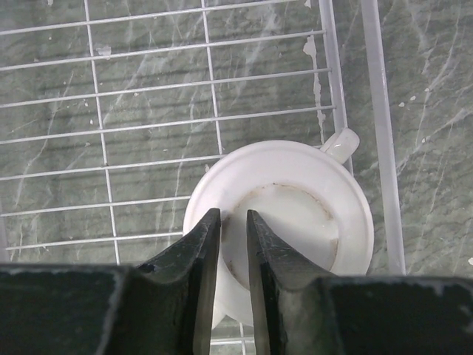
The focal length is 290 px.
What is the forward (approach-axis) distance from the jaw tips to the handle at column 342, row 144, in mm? The handle at column 342, row 144 is 39mm ahead.
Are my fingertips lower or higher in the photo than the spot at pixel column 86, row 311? The fingertips are higher in the photo.
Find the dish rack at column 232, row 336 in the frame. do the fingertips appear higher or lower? In the frame, the fingertips appear higher than the dish rack at column 232, row 336.
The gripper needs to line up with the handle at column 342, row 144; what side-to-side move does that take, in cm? 5.9cm right or so.
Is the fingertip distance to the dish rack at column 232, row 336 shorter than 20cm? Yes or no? Yes.
